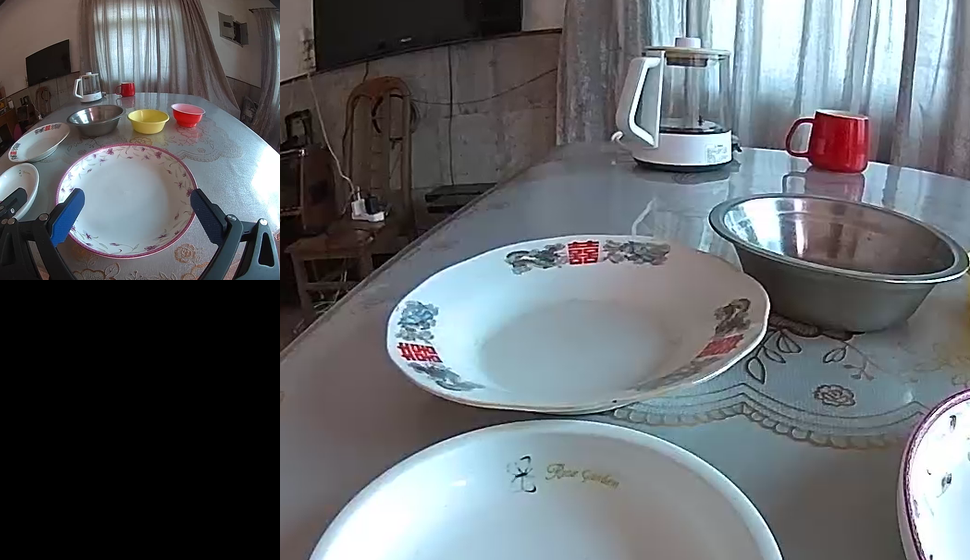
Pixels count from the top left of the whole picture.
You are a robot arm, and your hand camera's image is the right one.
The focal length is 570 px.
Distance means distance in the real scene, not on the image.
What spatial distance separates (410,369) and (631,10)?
73.55 inches

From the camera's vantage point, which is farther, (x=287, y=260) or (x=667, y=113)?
(x=287, y=260)

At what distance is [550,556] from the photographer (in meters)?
0.177

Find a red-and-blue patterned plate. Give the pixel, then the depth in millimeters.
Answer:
(575,330), 328 millimeters

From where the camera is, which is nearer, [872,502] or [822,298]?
[872,502]

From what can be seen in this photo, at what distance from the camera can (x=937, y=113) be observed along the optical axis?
5.527 feet

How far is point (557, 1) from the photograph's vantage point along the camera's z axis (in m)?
1.898

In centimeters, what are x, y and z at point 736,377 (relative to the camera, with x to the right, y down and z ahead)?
(5.8, 5.0, 28.9)

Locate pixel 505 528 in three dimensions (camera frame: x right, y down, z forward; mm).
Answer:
(-45, 87, 188)

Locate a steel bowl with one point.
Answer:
(839,261)

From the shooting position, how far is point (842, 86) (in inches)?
69.08

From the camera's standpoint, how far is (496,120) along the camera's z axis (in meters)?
2.127

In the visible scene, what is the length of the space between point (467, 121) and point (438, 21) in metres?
0.443

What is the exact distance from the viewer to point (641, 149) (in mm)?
741

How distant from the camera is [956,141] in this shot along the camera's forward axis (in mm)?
1653

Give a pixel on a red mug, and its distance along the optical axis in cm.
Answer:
(831, 141), 75.9 cm

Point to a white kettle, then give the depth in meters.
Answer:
[681, 113], 0.726 meters

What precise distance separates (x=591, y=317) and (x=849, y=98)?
5.713 feet

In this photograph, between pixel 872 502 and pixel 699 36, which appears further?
pixel 699 36

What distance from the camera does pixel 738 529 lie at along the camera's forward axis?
0.162 metres

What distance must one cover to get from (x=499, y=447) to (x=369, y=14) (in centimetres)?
239.0
